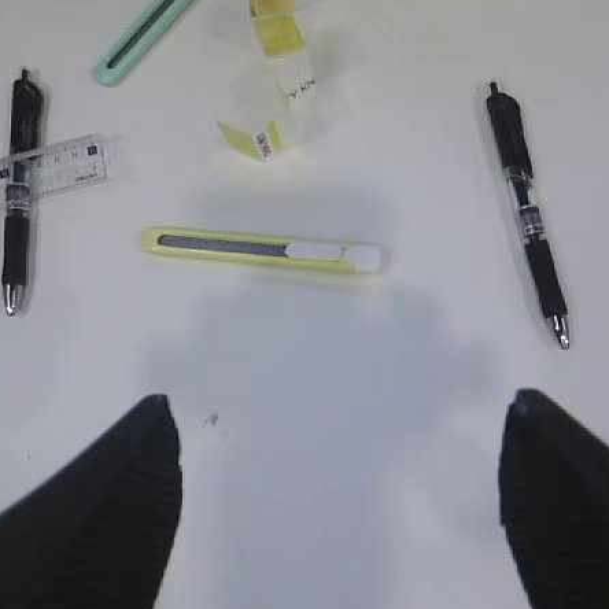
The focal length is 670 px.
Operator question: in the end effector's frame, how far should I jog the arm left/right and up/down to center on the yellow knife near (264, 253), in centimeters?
left: 3.3, down: 6.2
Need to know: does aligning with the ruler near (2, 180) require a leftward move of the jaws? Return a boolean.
True
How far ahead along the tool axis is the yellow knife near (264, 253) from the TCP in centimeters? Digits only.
22.1
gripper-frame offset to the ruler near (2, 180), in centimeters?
left: 17.7, down: 3.5, forward: 26.3
